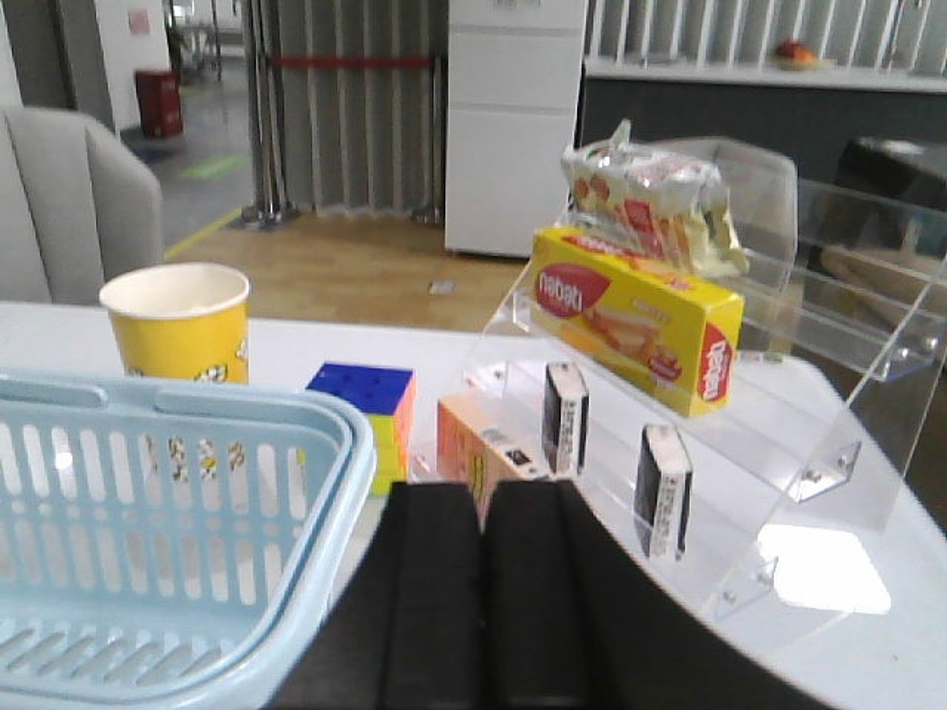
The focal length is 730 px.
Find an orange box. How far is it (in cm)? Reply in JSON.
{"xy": [662, 326], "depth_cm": 51.0}
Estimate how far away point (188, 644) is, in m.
0.494
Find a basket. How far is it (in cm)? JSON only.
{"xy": [179, 516], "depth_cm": 47.6}
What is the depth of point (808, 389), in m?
0.861
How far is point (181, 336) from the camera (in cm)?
58.6
